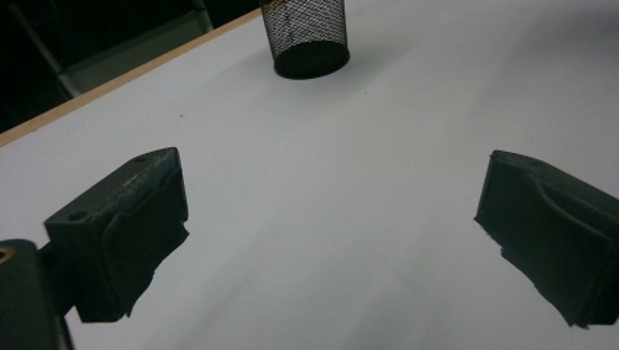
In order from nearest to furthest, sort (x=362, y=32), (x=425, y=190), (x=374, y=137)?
(x=425, y=190) < (x=374, y=137) < (x=362, y=32)

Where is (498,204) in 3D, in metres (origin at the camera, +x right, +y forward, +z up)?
(0.048, 0.080, -0.008)

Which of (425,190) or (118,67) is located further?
(118,67)

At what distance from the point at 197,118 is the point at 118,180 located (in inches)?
9.38

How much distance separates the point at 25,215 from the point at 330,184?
23.0 centimetres

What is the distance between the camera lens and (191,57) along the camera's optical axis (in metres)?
0.427

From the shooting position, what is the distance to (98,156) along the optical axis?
28.0 centimetres

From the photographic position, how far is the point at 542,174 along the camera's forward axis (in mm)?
70

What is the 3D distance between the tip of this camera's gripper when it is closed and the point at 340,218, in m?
0.077

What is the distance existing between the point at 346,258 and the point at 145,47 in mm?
1790

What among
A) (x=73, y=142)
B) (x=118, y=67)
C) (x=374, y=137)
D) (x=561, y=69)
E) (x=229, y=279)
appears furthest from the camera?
(x=118, y=67)

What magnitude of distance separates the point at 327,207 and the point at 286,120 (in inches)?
4.23

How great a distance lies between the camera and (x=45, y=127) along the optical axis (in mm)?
342

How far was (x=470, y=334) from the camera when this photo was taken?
130 millimetres

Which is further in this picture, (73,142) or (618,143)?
(73,142)

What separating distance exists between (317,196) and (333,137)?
6.0cm

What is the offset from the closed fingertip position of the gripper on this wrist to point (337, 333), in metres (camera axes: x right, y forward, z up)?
(0.003, 0.027, -0.064)

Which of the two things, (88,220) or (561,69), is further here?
(561,69)

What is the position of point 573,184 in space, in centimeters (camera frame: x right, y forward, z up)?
(5.6, 6.6, -0.2)

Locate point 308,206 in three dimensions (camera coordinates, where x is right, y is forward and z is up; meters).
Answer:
(0.001, 0.197, -0.020)

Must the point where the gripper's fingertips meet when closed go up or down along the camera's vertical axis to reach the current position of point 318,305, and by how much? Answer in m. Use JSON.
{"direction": "down", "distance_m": 0.056}

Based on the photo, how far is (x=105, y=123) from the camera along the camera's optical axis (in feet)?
1.072

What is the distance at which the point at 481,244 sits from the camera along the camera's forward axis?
159mm

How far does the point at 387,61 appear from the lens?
31.9 centimetres

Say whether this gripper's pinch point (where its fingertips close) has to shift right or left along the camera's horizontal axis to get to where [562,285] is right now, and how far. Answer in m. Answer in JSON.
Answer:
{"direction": "right", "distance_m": 0.042}

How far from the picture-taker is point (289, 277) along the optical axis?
163 millimetres

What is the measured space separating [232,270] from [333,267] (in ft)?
0.181
